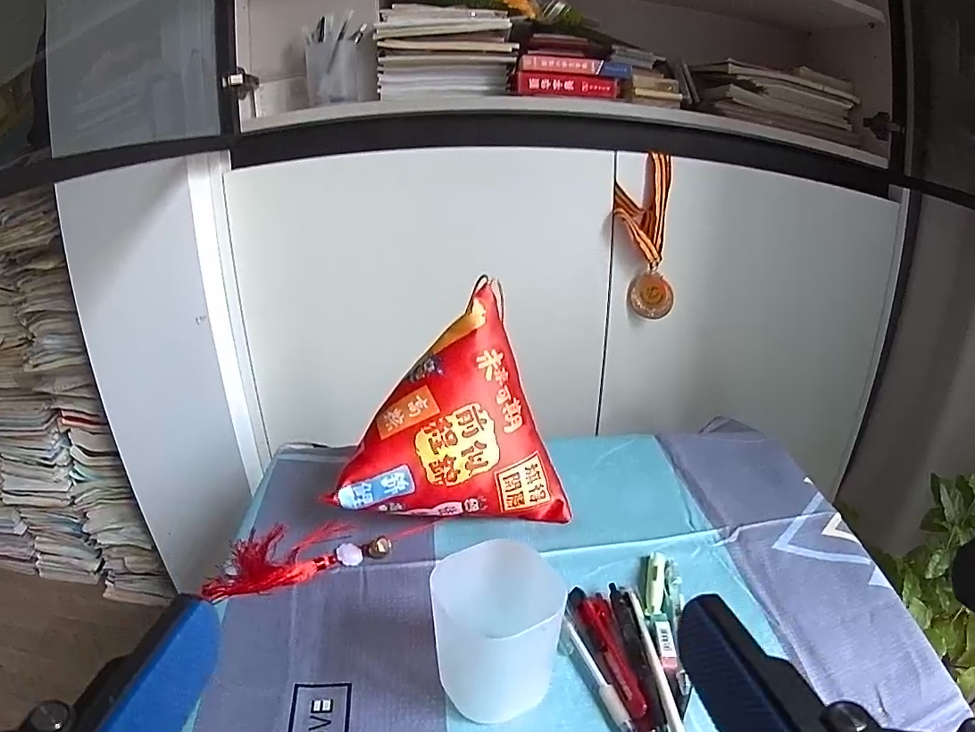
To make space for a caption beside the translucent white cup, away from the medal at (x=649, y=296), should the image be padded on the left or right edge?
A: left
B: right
A
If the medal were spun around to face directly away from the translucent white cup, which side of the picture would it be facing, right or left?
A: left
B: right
B
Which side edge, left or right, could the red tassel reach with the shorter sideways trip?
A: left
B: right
A
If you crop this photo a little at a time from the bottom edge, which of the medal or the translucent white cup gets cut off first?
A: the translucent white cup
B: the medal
A
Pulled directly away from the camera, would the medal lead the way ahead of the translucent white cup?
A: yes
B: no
A
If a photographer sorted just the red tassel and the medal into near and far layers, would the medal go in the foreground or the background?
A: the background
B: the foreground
A
